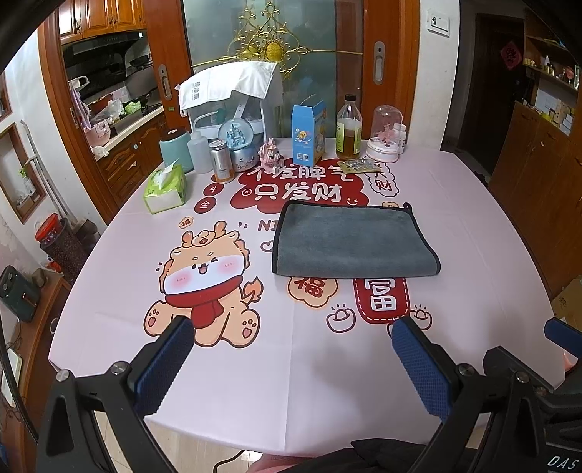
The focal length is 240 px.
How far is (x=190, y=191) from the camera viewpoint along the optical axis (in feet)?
1.978

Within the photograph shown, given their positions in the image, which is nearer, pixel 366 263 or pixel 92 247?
pixel 366 263

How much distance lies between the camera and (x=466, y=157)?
2.393 meters

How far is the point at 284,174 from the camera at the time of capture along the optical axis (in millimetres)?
626

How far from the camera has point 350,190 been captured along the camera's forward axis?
562 millimetres

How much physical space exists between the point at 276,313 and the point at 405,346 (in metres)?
0.276

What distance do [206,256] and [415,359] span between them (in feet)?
1.370

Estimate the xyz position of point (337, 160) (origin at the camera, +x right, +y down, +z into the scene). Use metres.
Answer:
(0.140, -0.231, 0.678)

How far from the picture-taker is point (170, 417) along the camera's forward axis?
228 millimetres

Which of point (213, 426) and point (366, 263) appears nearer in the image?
point (213, 426)

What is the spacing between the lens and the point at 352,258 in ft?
1.284

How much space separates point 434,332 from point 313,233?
11.14 inches

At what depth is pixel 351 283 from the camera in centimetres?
37.7

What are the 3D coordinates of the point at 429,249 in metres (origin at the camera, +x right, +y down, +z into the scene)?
(0.258, 0.021, 0.387)

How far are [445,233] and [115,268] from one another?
75.0cm

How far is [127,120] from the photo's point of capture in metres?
1.310
